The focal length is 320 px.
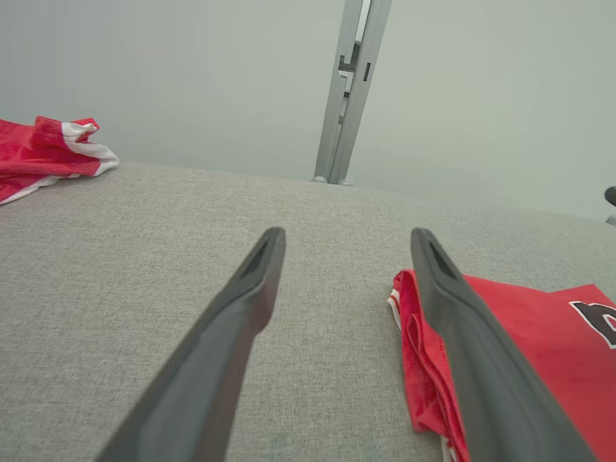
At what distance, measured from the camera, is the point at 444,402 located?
16.3 centimetres

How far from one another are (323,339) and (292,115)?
0.536 metres

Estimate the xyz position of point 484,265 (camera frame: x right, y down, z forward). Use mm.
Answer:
(186, 37, 312)

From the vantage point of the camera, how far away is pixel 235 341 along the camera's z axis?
69mm

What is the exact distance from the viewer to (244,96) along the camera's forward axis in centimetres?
61.7

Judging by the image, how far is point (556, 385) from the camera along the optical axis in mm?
177

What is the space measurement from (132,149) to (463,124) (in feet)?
2.376

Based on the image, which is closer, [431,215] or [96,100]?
[431,215]

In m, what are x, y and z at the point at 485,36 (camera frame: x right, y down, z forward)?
(0.362, -0.400, 0.585)

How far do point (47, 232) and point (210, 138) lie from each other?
44.1 cm

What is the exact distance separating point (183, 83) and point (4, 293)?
498 mm

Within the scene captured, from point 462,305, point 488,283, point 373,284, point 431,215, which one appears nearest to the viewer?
point 462,305

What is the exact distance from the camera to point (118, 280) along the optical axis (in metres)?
0.233

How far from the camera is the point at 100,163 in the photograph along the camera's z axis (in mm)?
356

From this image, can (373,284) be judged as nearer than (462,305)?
No

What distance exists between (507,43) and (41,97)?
0.917 meters

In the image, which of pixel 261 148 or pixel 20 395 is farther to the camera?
pixel 261 148

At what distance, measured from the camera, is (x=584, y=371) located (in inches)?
7.26

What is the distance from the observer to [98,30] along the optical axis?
1.744 feet

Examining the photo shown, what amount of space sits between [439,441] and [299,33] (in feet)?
2.060

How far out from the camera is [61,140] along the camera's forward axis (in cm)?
30.3

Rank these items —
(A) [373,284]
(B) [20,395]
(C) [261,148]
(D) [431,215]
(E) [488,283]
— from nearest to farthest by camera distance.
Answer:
(B) [20,395] → (E) [488,283] → (A) [373,284] → (D) [431,215] → (C) [261,148]

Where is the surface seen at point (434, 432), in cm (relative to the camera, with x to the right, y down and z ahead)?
(7.4, 11.9, 17.8)
